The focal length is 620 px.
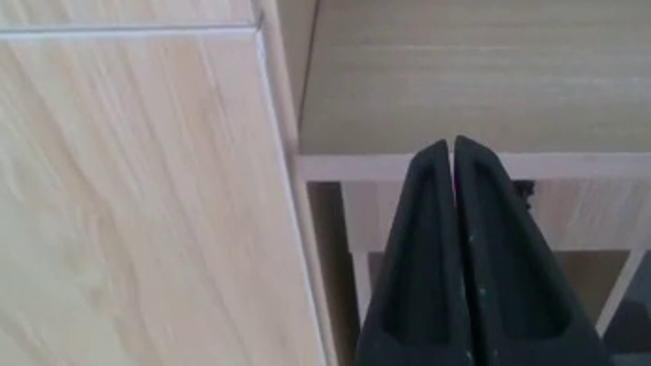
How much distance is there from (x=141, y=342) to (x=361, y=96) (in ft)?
1.17

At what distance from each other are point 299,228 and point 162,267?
132 mm

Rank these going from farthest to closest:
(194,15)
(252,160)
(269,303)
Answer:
1. (269,303)
2. (252,160)
3. (194,15)

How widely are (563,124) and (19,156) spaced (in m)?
0.39

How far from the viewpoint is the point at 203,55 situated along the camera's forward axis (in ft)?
1.24

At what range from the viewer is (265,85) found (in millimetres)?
391

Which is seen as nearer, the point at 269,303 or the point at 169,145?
the point at 169,145

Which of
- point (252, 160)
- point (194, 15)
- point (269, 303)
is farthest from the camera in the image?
point (269, 303)

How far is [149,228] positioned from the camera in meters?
0.50

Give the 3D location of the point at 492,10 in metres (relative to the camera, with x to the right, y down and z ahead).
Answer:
(0.148, -0.152, 0.528)

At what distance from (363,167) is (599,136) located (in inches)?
6.86

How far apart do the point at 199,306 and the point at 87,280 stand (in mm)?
100

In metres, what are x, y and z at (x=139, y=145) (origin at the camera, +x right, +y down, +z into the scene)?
(-0.126, -0.025, 0.434)

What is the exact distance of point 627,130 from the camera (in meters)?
0.43

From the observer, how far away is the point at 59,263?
0.54 metres

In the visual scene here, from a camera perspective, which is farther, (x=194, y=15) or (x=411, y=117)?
(x=411, y=117)

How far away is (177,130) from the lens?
0.42 m

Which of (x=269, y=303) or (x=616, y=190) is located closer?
(x=616, y=190)

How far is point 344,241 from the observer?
0.59m

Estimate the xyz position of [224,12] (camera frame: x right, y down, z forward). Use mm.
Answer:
(-56, -96, 353)

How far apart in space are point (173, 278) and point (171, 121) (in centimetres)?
19.0

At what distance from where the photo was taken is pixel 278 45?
388 mm

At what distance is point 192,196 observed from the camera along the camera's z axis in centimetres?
47.0
